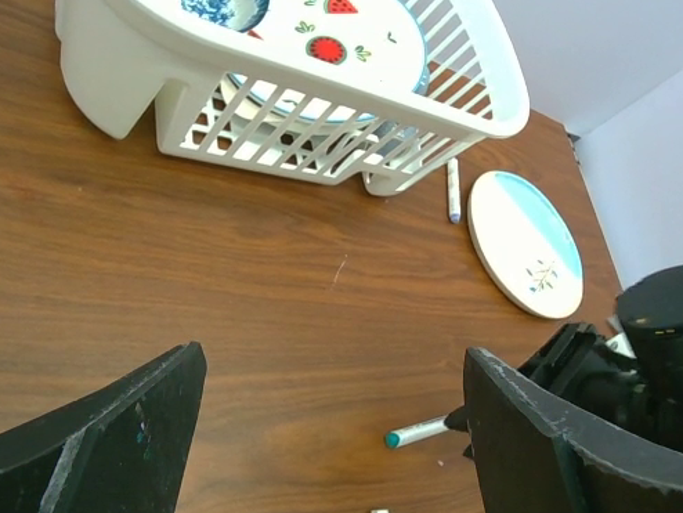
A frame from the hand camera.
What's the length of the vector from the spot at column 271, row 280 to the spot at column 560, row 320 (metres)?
Straight line: 0.402 metres.
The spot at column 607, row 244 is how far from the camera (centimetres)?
Roughly 83.3 centimetres from the viewpoint.
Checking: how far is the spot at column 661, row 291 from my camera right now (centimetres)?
26.6 centimetres from the camera.
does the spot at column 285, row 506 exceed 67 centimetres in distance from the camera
no
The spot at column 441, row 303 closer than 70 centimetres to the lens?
yes
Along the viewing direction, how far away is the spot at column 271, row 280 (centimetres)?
45.5 centimetres from the camera.
